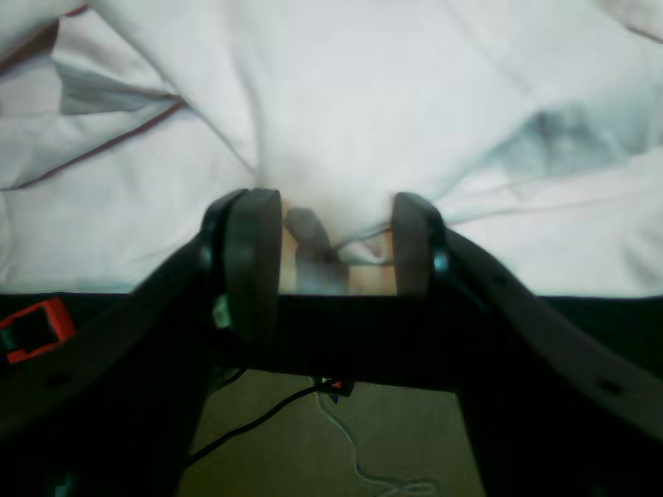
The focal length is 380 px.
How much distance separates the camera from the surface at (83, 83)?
148 millimetres
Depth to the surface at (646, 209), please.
132 millimetres
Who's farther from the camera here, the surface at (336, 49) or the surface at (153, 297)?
The surface at (336, 49)
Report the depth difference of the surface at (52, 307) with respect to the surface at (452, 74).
78 millimetres
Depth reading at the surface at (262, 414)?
1096 millimetres
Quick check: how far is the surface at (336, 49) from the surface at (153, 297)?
106 millimetres
